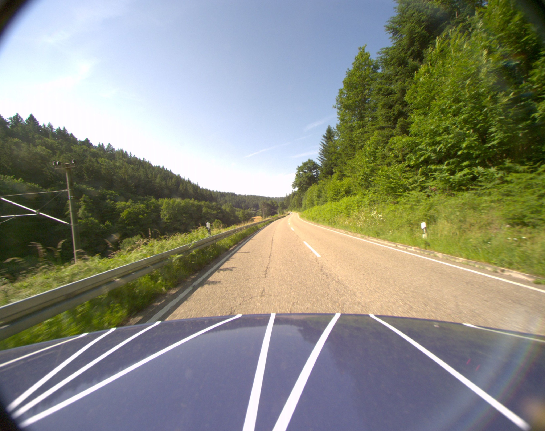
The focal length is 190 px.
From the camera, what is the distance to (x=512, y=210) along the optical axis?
220 inches

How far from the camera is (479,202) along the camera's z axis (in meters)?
7.94

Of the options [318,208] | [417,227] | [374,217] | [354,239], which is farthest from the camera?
[318,208]

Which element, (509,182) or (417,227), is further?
(417,227)

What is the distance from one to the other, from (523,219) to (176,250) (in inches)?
415

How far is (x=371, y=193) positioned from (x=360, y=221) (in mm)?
4625

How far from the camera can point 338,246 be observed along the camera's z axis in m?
9.49

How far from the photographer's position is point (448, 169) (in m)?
9.36

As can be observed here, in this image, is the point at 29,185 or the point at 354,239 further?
the point at 29,185

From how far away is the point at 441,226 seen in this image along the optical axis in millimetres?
7627

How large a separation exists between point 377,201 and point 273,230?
10.2m

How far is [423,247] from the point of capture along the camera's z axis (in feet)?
24.4

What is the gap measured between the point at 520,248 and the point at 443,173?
5341 mm

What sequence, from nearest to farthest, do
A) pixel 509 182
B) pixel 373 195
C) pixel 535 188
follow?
pixel 535 188 → pixel 509 182 → pixel 373 195

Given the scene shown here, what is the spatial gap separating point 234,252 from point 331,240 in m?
5.90

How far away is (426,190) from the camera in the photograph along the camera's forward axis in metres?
11.4

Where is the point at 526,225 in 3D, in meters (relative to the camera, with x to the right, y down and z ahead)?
(7.52, 0.24, 5.70)

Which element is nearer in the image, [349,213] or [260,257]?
[260,257]

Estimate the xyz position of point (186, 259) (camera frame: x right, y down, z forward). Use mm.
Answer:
(-2416, 1167, 5311)

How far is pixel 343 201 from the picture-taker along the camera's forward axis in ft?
77.5

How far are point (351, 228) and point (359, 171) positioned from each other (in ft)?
29.5

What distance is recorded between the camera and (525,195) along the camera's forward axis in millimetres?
6295

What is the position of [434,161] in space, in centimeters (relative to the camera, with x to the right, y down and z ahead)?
(1044, -365, 1244)
